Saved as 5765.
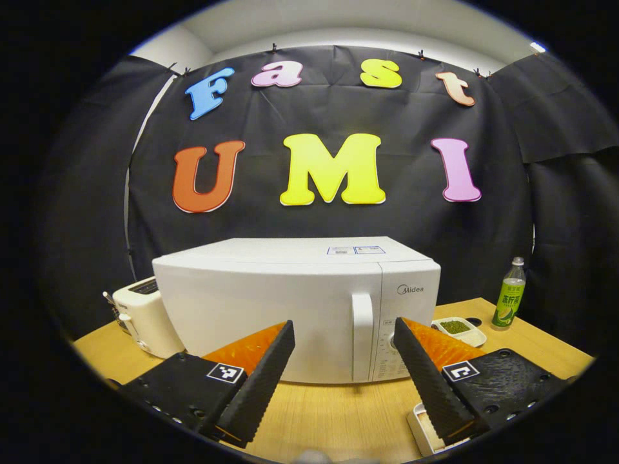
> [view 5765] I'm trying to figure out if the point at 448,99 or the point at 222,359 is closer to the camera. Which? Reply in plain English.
The closer one is the point at 222,359.
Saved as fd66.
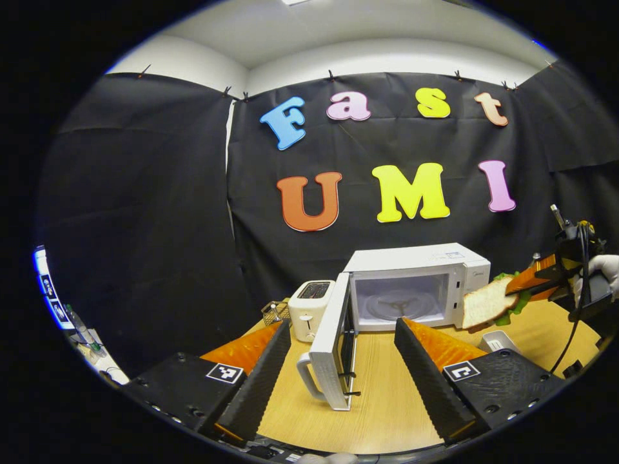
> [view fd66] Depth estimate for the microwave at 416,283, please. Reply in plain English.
Depth: 622 millimetres.
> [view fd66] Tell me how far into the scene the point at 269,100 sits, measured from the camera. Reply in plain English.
Roughly 969 millimetres.
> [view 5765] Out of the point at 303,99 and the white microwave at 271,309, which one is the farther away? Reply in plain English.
Probably the point at 303,99.
